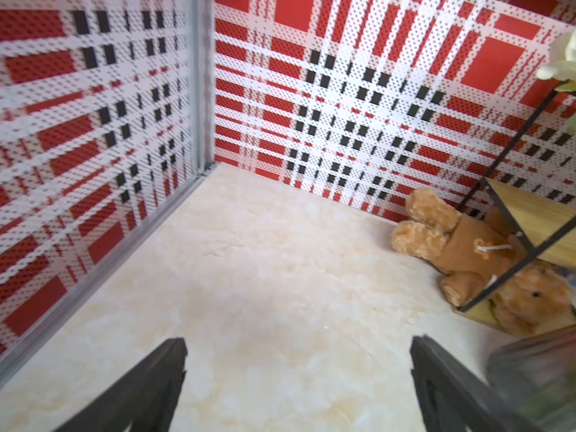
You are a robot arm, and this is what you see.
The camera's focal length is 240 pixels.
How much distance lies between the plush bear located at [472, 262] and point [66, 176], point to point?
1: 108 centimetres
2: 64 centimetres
2
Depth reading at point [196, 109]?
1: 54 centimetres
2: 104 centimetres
1
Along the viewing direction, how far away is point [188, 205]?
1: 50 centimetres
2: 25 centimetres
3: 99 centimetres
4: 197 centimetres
1
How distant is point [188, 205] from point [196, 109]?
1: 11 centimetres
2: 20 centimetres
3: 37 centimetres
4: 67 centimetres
2
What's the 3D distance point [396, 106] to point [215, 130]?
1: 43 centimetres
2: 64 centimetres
1
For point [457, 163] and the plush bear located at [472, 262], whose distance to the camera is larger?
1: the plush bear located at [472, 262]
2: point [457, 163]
2
